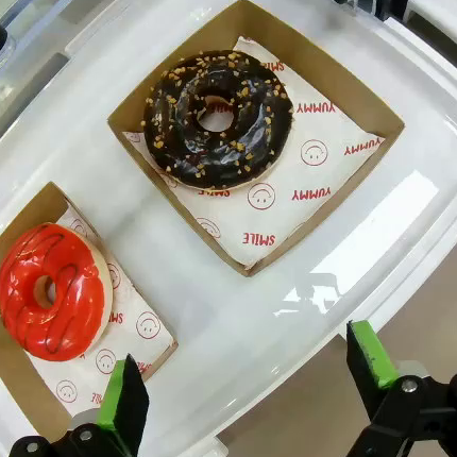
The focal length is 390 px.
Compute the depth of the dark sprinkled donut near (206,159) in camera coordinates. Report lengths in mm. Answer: Close to 223 mm.
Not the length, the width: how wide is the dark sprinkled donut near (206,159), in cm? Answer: My estimate is 9.2 cm.
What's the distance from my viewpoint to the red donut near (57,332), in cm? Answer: Depth: 23.0 cm.
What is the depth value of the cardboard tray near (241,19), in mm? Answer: It's 252 mm away.
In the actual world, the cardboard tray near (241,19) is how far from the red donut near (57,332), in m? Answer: Around 0.250 m, point to point.
